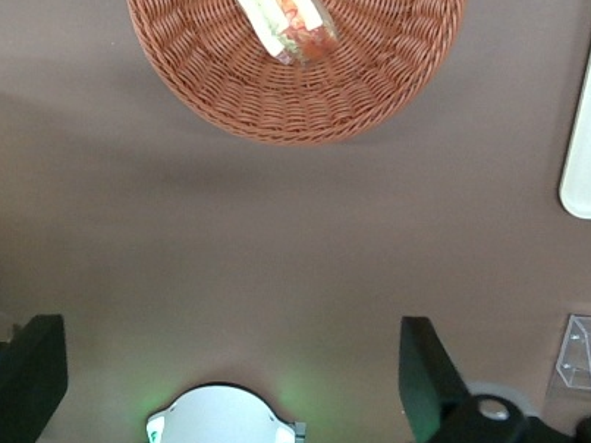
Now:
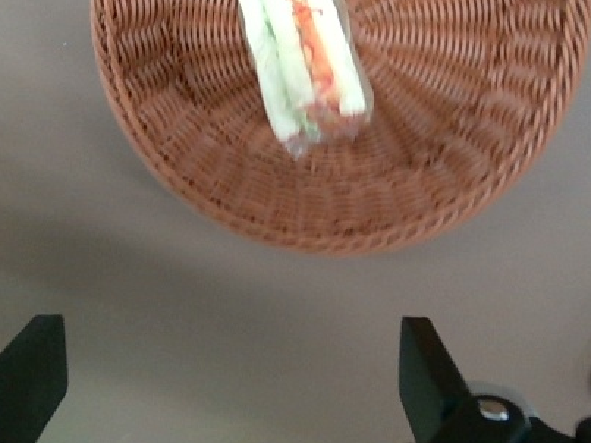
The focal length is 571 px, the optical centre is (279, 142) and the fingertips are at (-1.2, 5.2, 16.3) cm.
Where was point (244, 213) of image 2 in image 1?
[267, 126]
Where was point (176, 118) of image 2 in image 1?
[204, 73]
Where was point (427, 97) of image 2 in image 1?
[374, 13]
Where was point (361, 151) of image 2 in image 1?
[338, 64]
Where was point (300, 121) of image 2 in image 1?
[284, 41]
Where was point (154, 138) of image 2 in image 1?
[193, 89]
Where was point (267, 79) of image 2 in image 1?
[257, 21]
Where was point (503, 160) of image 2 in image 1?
[434, 42]
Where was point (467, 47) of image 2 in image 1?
out of view
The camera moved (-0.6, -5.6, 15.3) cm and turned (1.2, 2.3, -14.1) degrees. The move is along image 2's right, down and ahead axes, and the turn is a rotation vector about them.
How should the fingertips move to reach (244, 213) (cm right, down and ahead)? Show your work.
Same point in image 1: (267, 126)
Lens distortion: small
With the camera's turn undone = (267, 126) rotated by (-1.2, -2.3, 14.1) degrees = (247, 133)
Shift in y = 133 - 213 = -80 px
Pixels from centre = 133 - 142 = -9 px
Depth = (focal length * move down - pixels from centre * move ahead) / shift = (571 * (-5.6) - (-9) * 15.3) / (-80) = (-3197.6 - (-137.7)) / (-80) = -3059.9 / (-80) = 38.2 cm
Right of the camera = (x - centre x) * depth / focal length = (244 - 279) * 38.2 / 571 = -2.3 cm
Down from the camera = (y - centre y) * depth / focal length = (213 - 142) * 38.2 / 571 = 4.7 cm
From the fingertips = (right, down, depth) - fingertips = (-2.3, 4.7, 38.2) - (-1.2, 5.2, 16.3) = (-1.1, -0.5, 21.9) cm
Between the fingers? no
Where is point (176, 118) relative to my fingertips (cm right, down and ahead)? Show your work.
Same point in image 1: (204, 73)
Lens distortion: small
With the camera's turn undone = (204, 73) rotated by (-1.2, -2.3, 14.1) degrees = (199, 66)
Shift in y = 66 - 118 = -52 px
Pixels from centre = 66 - 142 = -76 px
Depth = (focal length * move down - pixels from centre * move ahead) / shift = (571 * (-5.6) - (-76) * 15.3) / (-52) = (-3197.6 - (-1162.8)) / (-52) = -2034.8 / (-52) = 39.1 cm
Right of the camera = (x - centre x) * depth / focal length = (176 - 279) * 39.1 / 571 = -7.1 cm
Down from the camera = (y - centre y) * depth / focal length = (118 - 142) * 39.1 / 571 = -1.6 cm
From the fingertips = (right, down, depth) - fingertips = (-7.1, -1.6, 39.1) - (-1.2, 5.2, 16.3) = (-5.9, -6.8, 22.8) cm
Between the fingers? no
